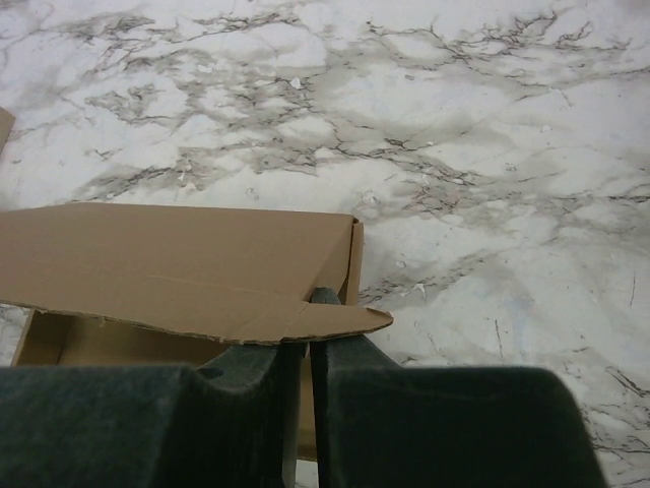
Which one is closer up, point [473, 299] or point [463, 32]?
Options: point [473, 299] | point [463, 32]
point [473, 299]
What's the distance from my viewpoint to point [372, 52]?
Options: 10.3 cm | 32.4 cm | 57.5 cm | 18.3 cm
32.4 cm
Would you say point [207, 193] lies more than 66 cm from where the camera is?
Options: No | Yes
No
For point [313, 105] and point [386, 263], how much farther from the camera is the first?
Options: 17.5 cm | 9.8 cm | 5.5 cm
5.5 cm
For the log: distance between point [473, 299] and point [207, 193]?
Options: 20.1 cm | 35.9 cm | 64.1 cm | 11.2 cm
20.1 cm
